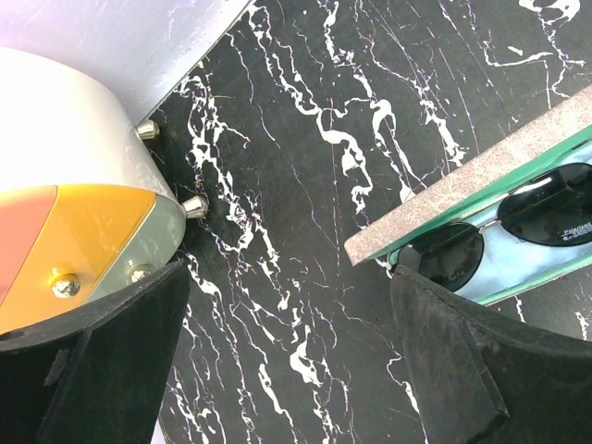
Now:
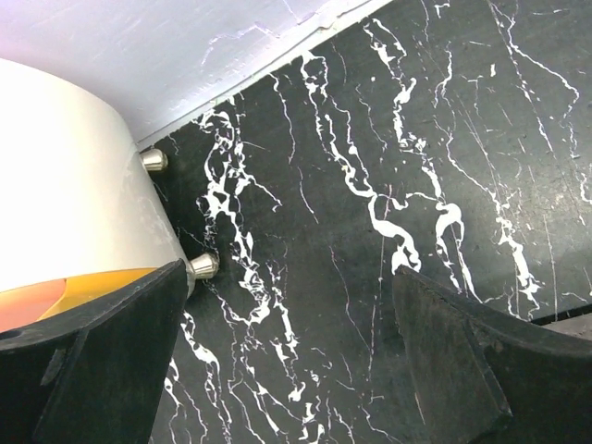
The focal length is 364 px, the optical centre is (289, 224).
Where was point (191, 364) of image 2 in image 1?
[200, 299]
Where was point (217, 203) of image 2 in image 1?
[201, 154]
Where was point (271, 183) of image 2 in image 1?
[239, 125]
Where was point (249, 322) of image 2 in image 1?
[238, 249]
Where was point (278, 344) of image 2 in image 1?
[264, 262]
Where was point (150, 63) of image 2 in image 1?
[125, 41]
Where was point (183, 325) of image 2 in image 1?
[189, 266]
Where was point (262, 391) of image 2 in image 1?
[256, 308]
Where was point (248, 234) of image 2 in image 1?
[228, 173]
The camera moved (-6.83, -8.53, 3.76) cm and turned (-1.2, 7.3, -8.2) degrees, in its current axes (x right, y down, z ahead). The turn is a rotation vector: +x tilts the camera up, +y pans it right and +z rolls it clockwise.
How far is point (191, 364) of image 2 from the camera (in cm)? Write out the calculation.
In image 1: (200, 299)
Lens distortion: small
With the camera's turn undone = (200, 299) rotated by (1.2, -7.3, 8.2) degrees = (140, 277)
Shift in y = 277 − 364 = -87 px
Pixels from centre = 277 − 224 = 53 px
Depth = (focal length × move down − pixels from centre × move ahead) ÷ shift = (364 × (-8.53) − 53 × 3.76) ÷ (-87) = (-3104.92 − 199.28) ÷ (-87) = -3304.2 ÷ (-87) = 38.0 cm
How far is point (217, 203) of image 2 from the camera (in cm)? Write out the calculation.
In image 1: (201, 154)
Lens distortion: small
With the camera's turn undone = (201, 154) rotated by (1.2, -7.3, 8.2) degrees = (162, 127)
Shift in y = 127 − 203 = -76 px
Pixels from centre = 127 − 224 = -97 px
Depth = (focal length × move down − pixels from centre × move ahead) ÷ shift = (364 × (-8.53) − (-97) × 3.76) ÷ (-76) = (-3104.92 − (-364.72)) ÷ (-76) = -2740.2 ÷ (-76) = 36.1 cm
